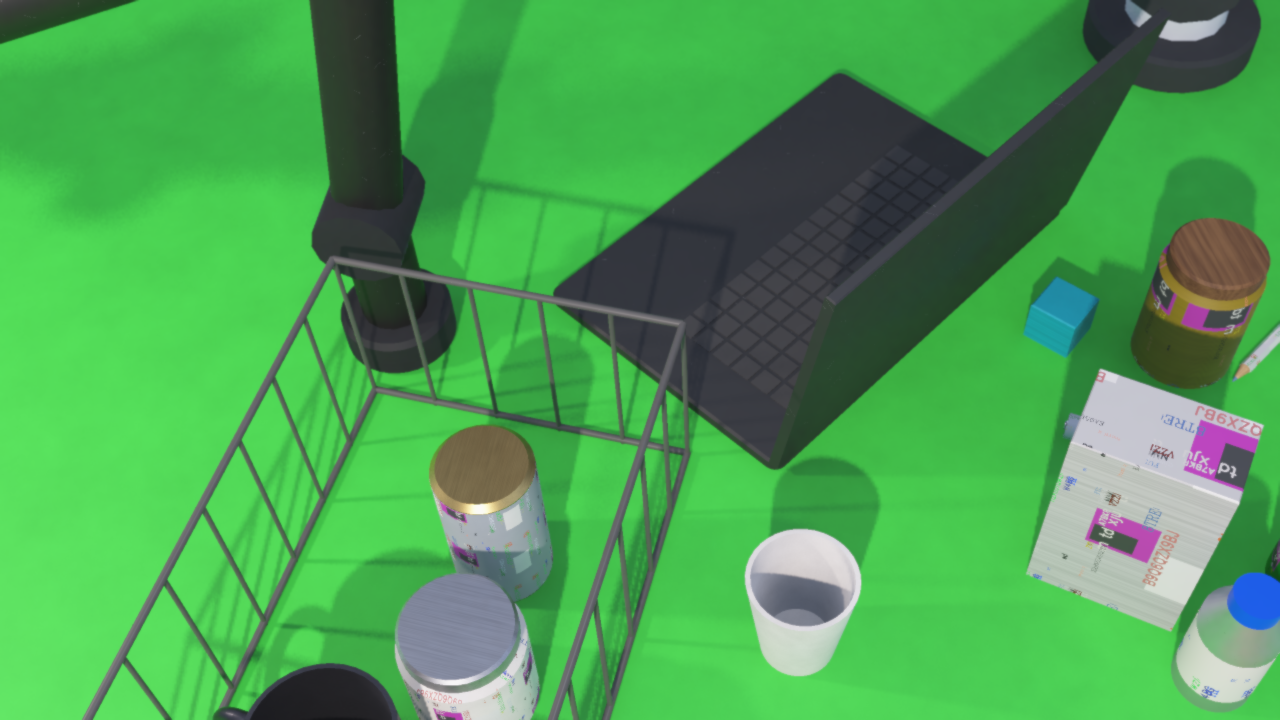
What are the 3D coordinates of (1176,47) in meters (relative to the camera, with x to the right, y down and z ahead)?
(0.452, -0.263, 1.213)

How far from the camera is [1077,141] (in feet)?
3.325

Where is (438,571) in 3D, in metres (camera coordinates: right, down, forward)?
(-0.137, 0.144, 0.977)

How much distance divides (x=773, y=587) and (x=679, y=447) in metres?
0.146

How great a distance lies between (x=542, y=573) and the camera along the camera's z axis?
953mm

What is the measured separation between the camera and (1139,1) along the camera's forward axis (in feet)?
3.890

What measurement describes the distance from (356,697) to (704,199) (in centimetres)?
50.5

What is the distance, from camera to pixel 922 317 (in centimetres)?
102.4

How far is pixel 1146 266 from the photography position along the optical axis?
43.83 inches

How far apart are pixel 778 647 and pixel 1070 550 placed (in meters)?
0.198

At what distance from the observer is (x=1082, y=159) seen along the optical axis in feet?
3.510

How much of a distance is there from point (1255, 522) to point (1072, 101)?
0.313 m

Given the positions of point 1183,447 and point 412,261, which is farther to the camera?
point 412,261

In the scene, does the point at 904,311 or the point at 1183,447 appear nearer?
the point at 1183,447

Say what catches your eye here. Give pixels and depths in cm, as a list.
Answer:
- jar [1200,303]: 96.6 cm
- can [493,507]: 86.5 cm

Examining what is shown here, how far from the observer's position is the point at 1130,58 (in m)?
0.961

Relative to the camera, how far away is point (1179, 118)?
3.971ft

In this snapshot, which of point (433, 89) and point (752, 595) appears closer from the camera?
point (752, 595)
